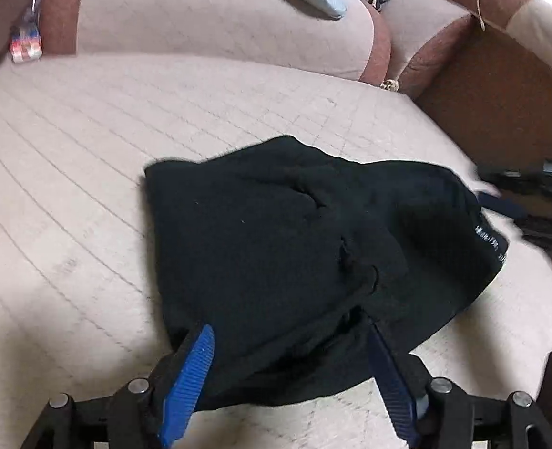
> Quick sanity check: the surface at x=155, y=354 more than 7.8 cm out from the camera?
yes
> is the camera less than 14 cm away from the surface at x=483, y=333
no
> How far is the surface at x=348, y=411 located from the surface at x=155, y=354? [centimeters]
Looks like 11.2 cm.
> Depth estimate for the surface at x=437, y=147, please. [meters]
It's 0.510 m away.
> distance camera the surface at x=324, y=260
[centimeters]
17.8 cm or so.
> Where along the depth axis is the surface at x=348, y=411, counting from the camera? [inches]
5.4 in.
